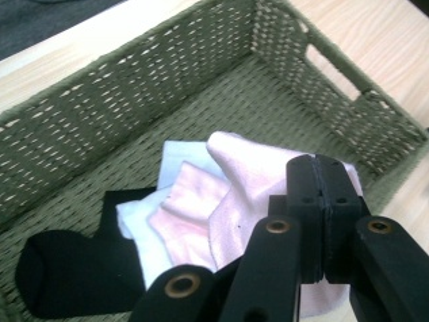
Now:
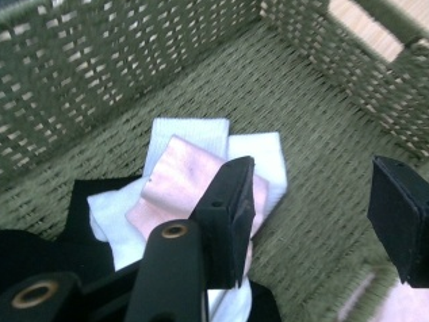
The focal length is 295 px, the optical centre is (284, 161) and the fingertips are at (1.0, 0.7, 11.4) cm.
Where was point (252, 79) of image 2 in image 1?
[244, 106]
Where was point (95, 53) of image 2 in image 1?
[123, 95]
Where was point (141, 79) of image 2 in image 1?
[154, 108]
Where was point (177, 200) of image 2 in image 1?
[188, 211]
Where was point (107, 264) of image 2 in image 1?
[135, 256]
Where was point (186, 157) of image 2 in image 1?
[194, 179]
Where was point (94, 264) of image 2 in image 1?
[126, 256]
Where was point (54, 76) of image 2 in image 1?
[93, 114]
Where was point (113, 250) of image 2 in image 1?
[137, 246]
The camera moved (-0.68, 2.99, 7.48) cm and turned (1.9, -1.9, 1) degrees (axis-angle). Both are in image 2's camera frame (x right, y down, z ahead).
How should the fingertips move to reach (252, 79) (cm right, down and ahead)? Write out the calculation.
In image 1: (244, 106)
Lens distortion: small
Without the rotation = (244, 106) rotated by (-1.9, 1.9, -1) degrees = (253, 117)
Shift in y = 117 - 79 = 38 px
Pixels from centre = 117 - 161 = -44 px
Depth = (focal length · move down - pixels from centre · move ahead) / shift = (295 · 2.99 - (-44) · 7.48) / 38 = (882.05 - (-329.12)) / 38 = 1211.17 / 38 = 31.9 cm
Right of the camera = (x - centre x) · depth / focal length = (252 - 284) · 31.9 / 295 = -3.5 cm
Down from the camera = (y - centre y) · depth / focal length = (79 - 161) · 31.9 / 295 = -8.9 cm
Offset = (right, down, depth) - fingertips = (-3.5, -8.9, 31.9) - (1.0, 0.7, 11.4) = (-4.5, -9.6, 20.5) cm
Between the fingers? no
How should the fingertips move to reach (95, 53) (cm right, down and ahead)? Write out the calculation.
In image 1: (123, 95)
Lens distortion: small
Without the rotation = (123, 95) rotated by (-1.9, 1.9, -1) degrees = (135, 109)
Shift in y = 109 - 53 = 56 px
Pixels from centre = 109 - 161 = -52 px
Depth = (focal length · move down - pixels from centre · move ahead) / shift = (295 · 2.99 - (-52) · 7.48) / 56 = (882.05 - (-388.96)) / 56 = 1271.01 / 56 = 22.7 cm
Right of the camera ≈ -14.7 cm
Down from the camera ≈ -8.4 cm
Offset = (right, down, depth) - fingertips = (-14.7, -8.4, 22.7) - (1.0, 0.7, 11.4) = (-15.7, -9.1, 11.3) cm
Between the fingers? no
